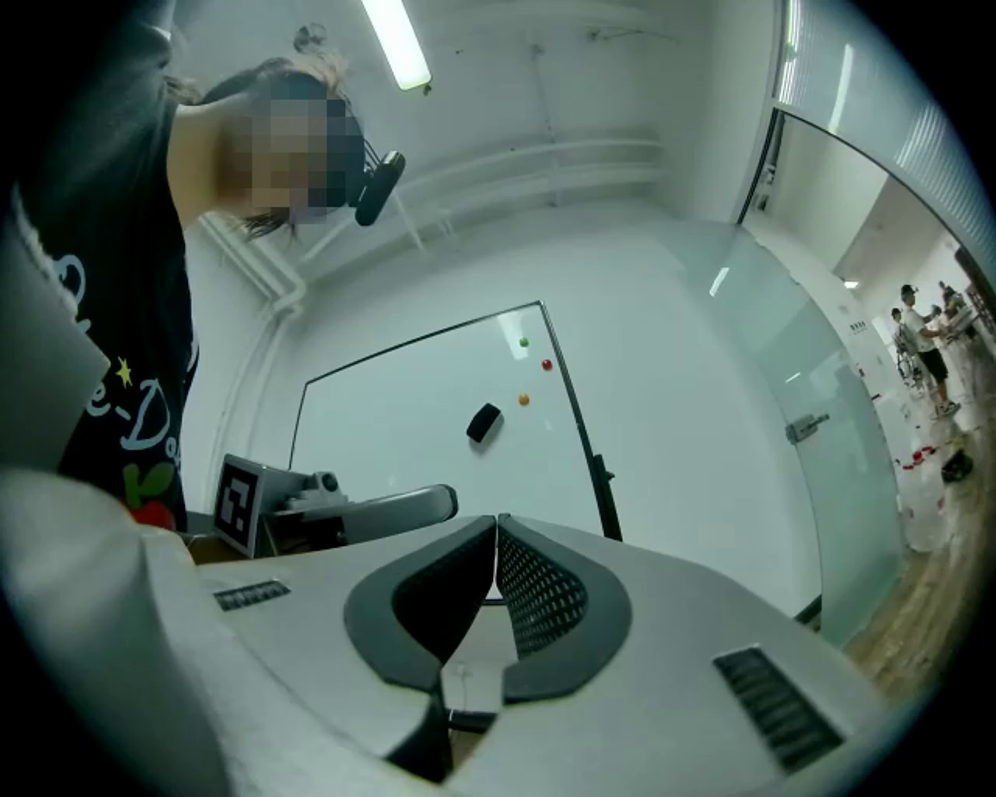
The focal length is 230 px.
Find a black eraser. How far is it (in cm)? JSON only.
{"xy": [489, 413], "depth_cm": 60.5}
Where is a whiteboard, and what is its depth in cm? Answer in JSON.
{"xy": [385, 422], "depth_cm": 71.1}
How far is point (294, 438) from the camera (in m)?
0.800
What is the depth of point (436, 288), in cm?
150.3
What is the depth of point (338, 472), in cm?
67.9
